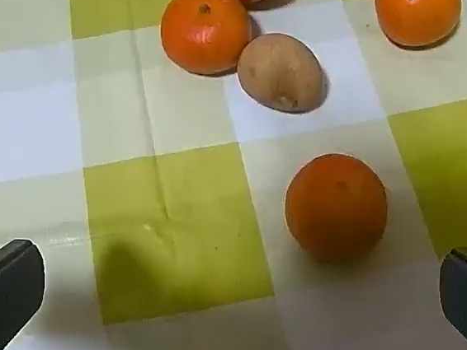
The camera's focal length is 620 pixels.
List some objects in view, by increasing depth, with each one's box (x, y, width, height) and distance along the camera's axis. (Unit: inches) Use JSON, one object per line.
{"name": "orange fruit", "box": [285, 154, 103, 110], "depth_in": 7.1}
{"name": "small brown potato", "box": [238, 33, 87, 80], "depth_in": 8.1}

